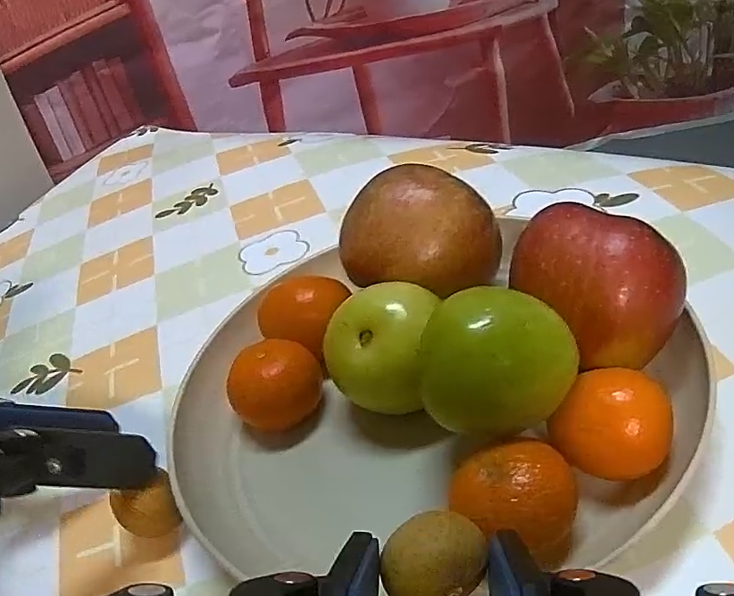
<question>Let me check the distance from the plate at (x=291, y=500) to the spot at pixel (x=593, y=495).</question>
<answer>10.4cm.</answer>
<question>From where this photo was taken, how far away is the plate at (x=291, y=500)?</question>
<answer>22.6cm.</answer>
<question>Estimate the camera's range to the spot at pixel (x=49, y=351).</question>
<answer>35.4cm.</answer>
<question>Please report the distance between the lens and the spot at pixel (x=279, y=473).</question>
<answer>23.8cm.</answer>
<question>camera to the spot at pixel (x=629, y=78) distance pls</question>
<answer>95.0cm.</answer>
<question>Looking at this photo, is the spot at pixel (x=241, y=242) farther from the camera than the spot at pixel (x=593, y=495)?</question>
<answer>Yep.</answer>
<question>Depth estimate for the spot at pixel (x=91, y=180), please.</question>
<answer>56.4cm.</answer>
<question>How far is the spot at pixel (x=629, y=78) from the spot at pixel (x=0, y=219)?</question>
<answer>112.6cm.</answer>
